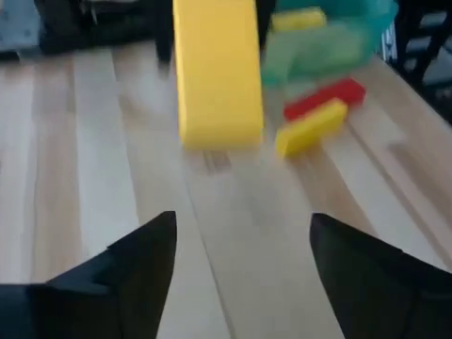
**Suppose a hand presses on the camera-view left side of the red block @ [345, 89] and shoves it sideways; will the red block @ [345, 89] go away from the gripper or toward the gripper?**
away from the gripper

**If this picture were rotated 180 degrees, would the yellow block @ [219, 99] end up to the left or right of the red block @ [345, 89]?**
right

